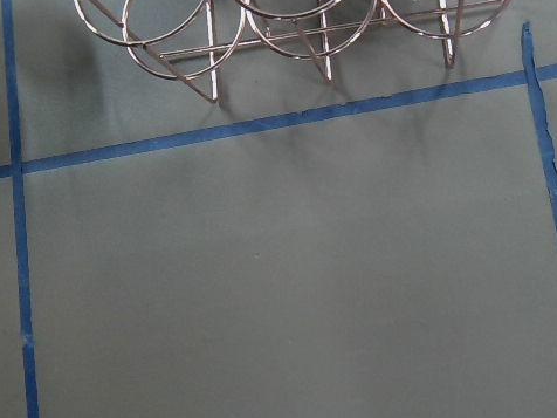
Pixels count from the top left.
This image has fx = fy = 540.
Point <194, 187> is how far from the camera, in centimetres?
41.7 cm

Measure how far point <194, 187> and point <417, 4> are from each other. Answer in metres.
0.214 m

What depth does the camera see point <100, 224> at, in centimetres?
43.2 cm

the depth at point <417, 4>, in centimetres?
38.9 cm

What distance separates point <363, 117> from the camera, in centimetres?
39.2 cm

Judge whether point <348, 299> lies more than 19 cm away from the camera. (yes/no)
yes

